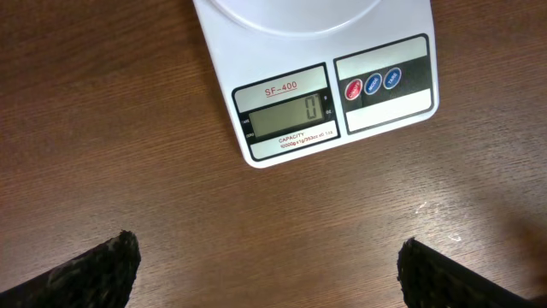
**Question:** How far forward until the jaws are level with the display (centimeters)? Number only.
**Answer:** 12

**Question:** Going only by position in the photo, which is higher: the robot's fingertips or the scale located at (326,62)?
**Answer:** the scale located at (326,62)

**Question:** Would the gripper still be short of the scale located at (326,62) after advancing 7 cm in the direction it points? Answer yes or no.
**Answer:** yes

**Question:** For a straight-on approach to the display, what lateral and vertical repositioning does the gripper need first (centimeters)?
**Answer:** right 2, then up 1

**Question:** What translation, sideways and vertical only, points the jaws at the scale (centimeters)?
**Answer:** right 4, then up 4

